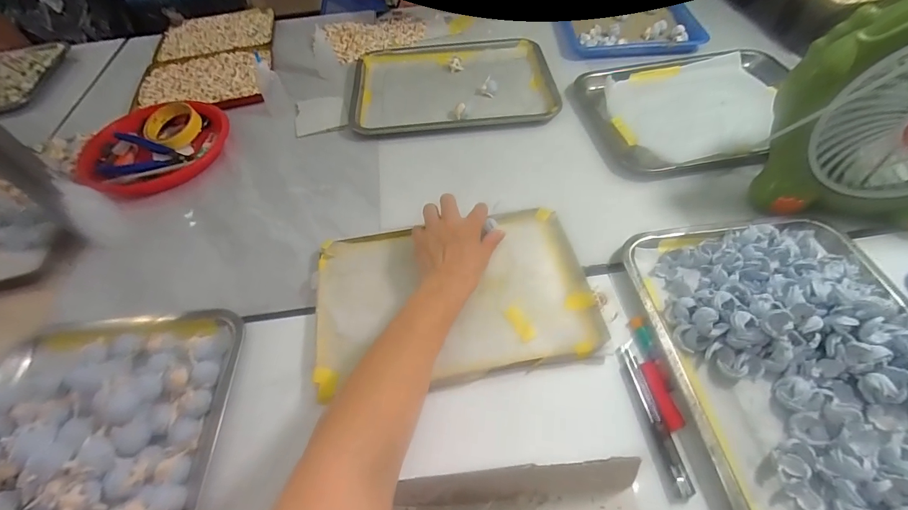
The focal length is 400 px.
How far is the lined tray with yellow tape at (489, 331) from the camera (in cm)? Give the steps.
Opposite edges: (314, 350), (595, 297)
True size: about 33.0 cm
Size in the image = sqrt((595 - 314)^2 + (350 - 297)^2) = 286 px
Depth = focal length * true size / size in the image = 400 * 33.0 / 286 = 46.2 cm
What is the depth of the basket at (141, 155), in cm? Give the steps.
Opposite edges: (74, 169), (230, 130)
True size: about 25.6 cm
Size in the image = sqrt((230 - 74)^2 + (169 - 130)^2) = 161 px
Depth = focal length * true size / size in the image = 400 * 25.6 / 161 = 63.6 cm
